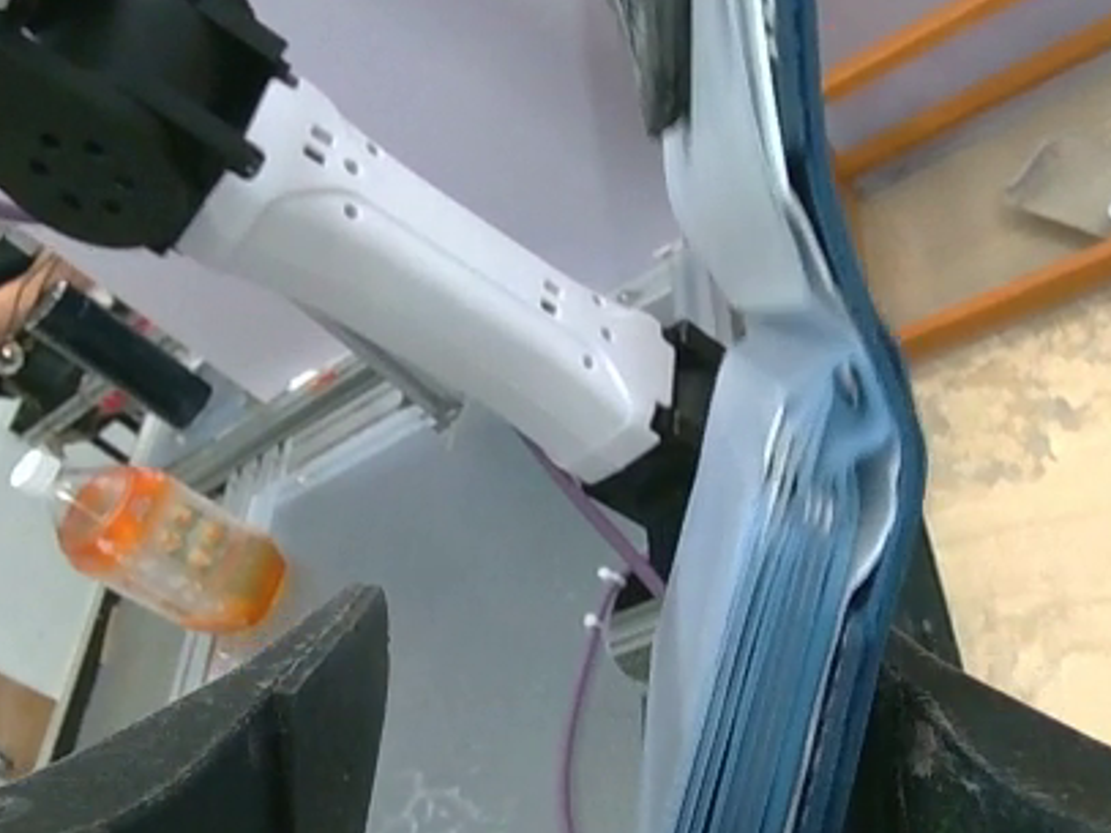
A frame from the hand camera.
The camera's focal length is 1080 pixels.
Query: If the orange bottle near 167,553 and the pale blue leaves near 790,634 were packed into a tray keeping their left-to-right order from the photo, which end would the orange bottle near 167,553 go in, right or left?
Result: Left
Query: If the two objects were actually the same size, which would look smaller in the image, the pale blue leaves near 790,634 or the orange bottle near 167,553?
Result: The orange bottle
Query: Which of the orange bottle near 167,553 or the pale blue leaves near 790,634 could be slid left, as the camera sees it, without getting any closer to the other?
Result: The orange bottle
